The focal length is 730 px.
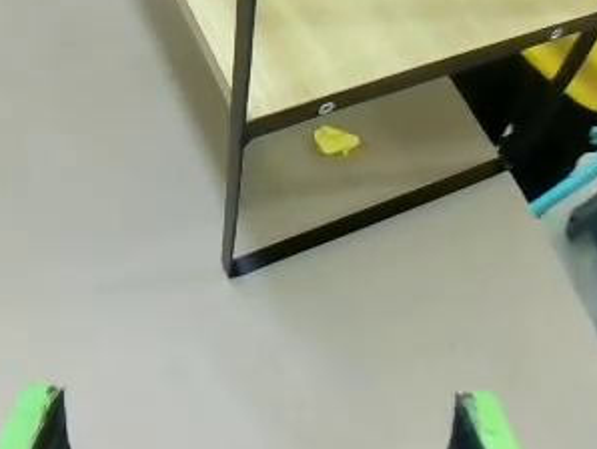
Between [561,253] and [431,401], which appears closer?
[431,401]

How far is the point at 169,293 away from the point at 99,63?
17.7cm

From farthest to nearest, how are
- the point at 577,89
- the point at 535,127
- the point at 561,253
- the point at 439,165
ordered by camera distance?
the point at 561,253 > the point at 577,89 > the point at 439,165 > the point at 535,127

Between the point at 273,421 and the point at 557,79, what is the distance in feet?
0.819

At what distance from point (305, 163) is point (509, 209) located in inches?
5.47

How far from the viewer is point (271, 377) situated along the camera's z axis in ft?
1.322

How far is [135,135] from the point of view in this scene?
1.503 ft

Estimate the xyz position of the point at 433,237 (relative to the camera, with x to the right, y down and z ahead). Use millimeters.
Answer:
(86, 9, 452)

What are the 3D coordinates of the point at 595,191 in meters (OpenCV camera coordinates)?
(0.630, -0.063, 1.442)

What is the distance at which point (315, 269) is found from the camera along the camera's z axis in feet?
1.421

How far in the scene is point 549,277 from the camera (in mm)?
450

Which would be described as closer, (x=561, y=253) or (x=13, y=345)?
(x=13, y=345)

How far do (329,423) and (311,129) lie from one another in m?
0.191

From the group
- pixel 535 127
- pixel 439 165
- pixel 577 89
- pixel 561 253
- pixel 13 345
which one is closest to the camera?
pixel 13 345

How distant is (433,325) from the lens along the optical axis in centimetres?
42.7

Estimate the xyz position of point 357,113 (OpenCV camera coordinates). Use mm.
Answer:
(41, -75, 485)

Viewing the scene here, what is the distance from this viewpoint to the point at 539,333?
433 mm

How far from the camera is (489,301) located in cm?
43.7

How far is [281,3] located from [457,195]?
0.684 ft

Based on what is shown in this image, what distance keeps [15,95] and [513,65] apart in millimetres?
546

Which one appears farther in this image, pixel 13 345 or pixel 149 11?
pixel 149 11

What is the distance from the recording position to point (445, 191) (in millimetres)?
463

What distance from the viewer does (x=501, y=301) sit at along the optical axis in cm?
43.9
